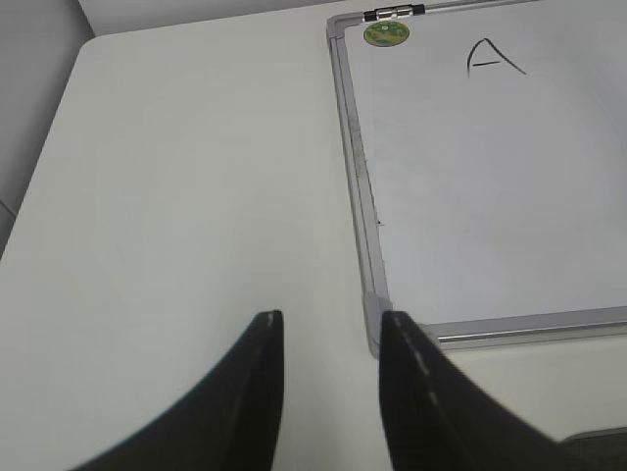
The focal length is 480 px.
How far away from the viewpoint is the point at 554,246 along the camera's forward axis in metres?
0.387

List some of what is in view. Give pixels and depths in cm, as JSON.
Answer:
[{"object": "white table", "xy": [197, 177], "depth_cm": 48.4}]

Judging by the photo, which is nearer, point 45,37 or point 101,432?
point 101,432

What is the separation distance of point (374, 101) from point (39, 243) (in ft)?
1.176

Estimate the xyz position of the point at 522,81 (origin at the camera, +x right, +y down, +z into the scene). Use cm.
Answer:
(22.0, -14.5, 51.2)

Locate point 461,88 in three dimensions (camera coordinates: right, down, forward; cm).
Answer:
(15.8, -13.9, 51.5)

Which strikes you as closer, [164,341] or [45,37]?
[164,341]

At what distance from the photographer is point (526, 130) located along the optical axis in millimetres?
468

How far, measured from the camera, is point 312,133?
506mm

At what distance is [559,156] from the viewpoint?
44.4 centimetres

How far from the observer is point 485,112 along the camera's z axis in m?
0.490

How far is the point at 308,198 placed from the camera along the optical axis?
0.451m

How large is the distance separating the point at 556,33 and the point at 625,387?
40.2 cm

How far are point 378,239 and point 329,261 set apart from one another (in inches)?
1.79

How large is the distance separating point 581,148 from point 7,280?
52.8 cm

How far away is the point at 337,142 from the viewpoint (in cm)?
49.4

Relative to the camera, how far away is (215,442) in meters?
0.067

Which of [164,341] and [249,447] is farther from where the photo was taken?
[164,341]
